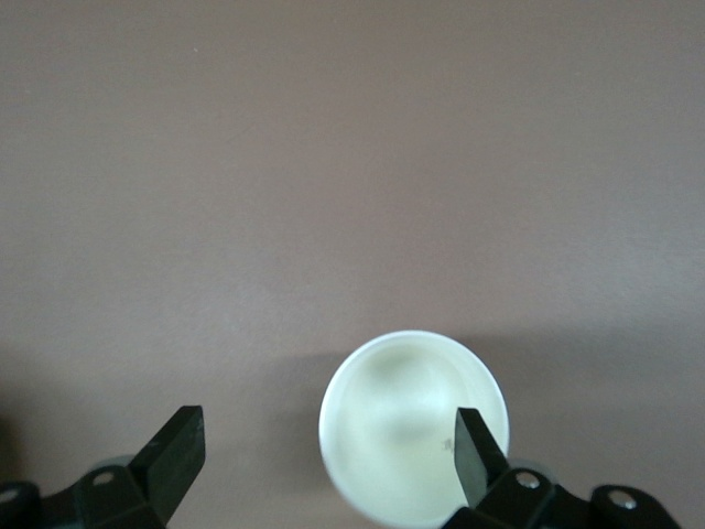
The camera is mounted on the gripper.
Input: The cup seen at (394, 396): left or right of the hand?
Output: Should be right.
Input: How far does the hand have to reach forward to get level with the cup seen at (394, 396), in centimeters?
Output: 5.2 cm from the fingertips.
